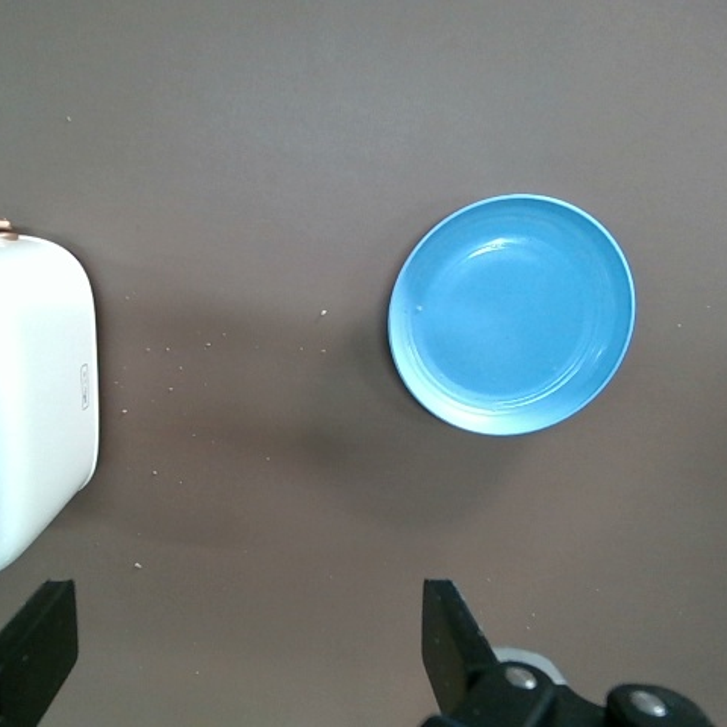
Input: Using clock directions with 12 straight ahead, is the empty blue plate at pixel 511,314 nearer 9 o'clock or 3 o'clock for someone behind the camera facing the same way?
Output: 3 o'clock
Input: To get the empty blue plate at pixel 511,314 out of the picture by the shortest sideways route, do I slide it right or left?
Output: right
